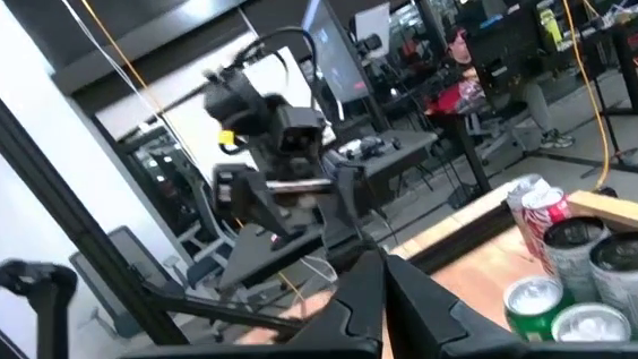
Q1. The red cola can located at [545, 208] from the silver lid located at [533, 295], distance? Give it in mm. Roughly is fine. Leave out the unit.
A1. 179

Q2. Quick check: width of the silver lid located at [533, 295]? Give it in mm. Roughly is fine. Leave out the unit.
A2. 51

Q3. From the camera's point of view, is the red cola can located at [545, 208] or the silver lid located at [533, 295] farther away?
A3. red cola can

